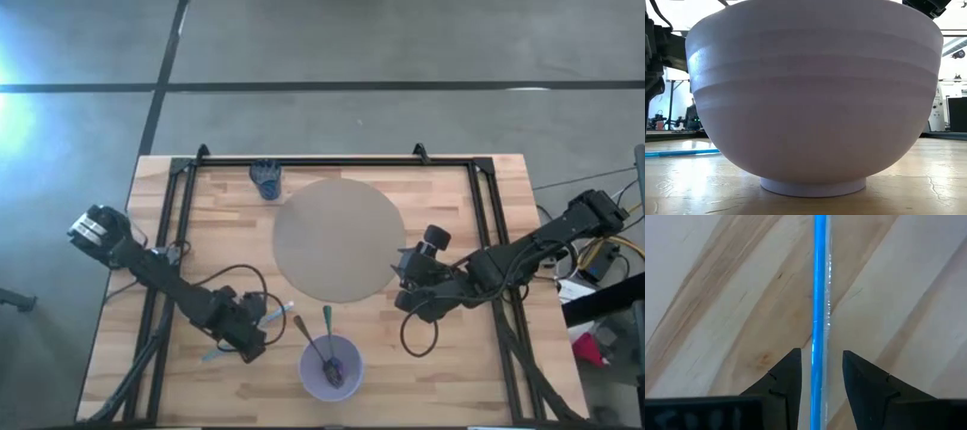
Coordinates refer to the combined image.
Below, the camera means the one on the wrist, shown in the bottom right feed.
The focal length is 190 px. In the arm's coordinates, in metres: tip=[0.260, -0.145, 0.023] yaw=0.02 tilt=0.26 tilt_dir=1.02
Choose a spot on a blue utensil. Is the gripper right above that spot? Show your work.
Blue utensil: pixel (819, 304)
Spot straight below the gripper: (819, 350)
Offset right in the image ≈ 0.001 m
Offset up in the image ≈ 0.029 m
Image right, in the arm's axes = (cos(yaw), sin(yaw)) = (cos(0.02), sin(0.02)) = (1.000, 0.020)
Image up, in the arm's axes = (-sin(yaw), cos(yaw)) = (-0.020, 1.000)
Move = offset right × image right + offset up × image up = 0.001 × (1.000, 0.020) + 0.029 × (-0.020, 1.000) = (0.000, 0.029) m
Target = tip + move = (0.260, -0.145) + (0.000, 0.029) = (0.260, -0.116) m
Length of the move = √(0.000² + 0.029²) = 0.029 m
Lined up (within 0.02 m)? 0.029 ≥ 0.02, so no
